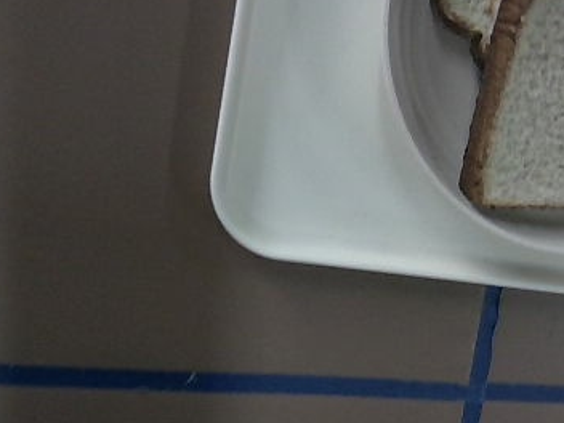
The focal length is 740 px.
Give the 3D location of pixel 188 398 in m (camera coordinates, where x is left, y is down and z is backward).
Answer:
(0.042, 0.084, -0.339)

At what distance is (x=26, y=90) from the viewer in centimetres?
30.2

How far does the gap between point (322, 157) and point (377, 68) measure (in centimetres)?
4.6

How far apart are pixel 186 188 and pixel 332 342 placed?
9.9 cm

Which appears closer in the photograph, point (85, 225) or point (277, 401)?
point (85, 225)

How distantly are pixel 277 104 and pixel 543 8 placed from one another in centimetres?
11.4

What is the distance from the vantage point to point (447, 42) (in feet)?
1.06

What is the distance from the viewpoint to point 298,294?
0.34 meters

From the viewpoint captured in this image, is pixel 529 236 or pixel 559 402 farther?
pixel 559 402

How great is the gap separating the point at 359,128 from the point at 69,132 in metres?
0.12

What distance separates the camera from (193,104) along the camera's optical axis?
0.31 m

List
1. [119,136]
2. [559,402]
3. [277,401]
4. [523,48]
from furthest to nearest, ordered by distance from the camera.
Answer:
[559,402] > [277,401] > [119,136] > [523,48]

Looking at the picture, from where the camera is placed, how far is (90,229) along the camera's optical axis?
0.32 m

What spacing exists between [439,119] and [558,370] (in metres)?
0.14

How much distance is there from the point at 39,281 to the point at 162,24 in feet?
0.39

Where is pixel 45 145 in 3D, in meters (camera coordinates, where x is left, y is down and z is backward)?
(0.096, -0.027, -0.307)

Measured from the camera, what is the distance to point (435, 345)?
35.4 centimetres

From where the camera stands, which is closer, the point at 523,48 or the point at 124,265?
the point at 523,48

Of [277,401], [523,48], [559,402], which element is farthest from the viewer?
[559,402]

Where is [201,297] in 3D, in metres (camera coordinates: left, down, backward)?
(0.036, 0.038, -0.331)

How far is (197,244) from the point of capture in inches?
12.82

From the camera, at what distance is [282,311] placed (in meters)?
0.34

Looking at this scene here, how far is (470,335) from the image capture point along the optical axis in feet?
1.17
